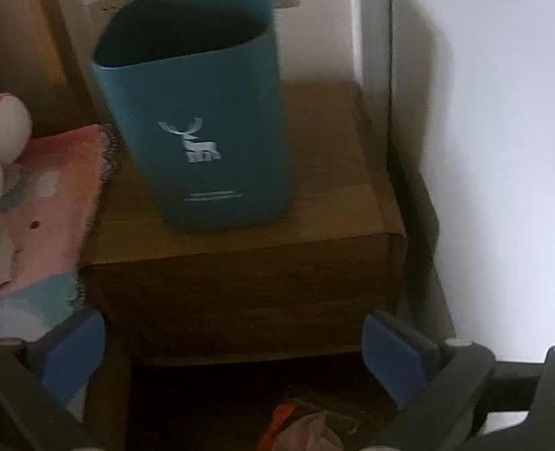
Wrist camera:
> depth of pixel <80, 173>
816 mm
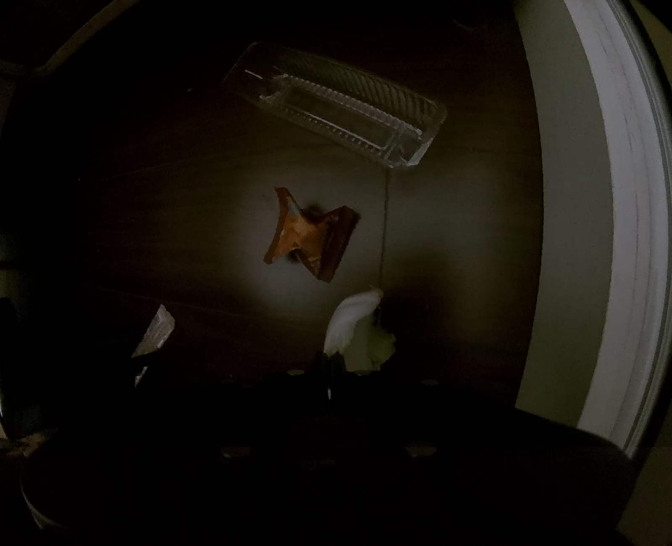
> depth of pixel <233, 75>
266 mm
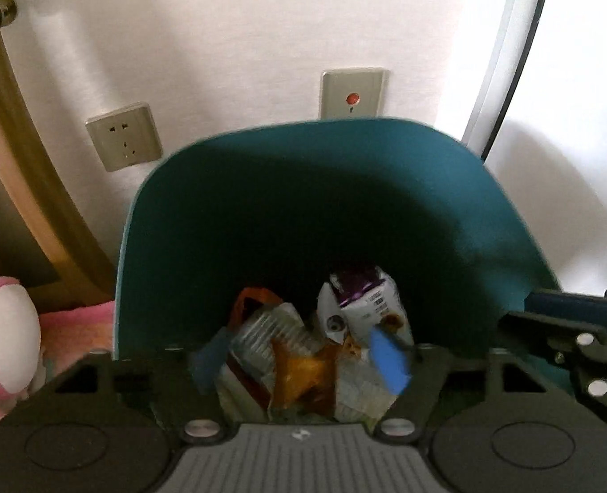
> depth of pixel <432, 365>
84 mm
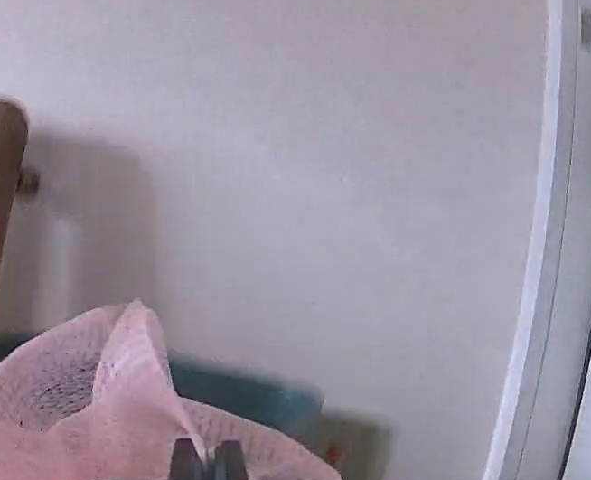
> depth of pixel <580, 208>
537 mm
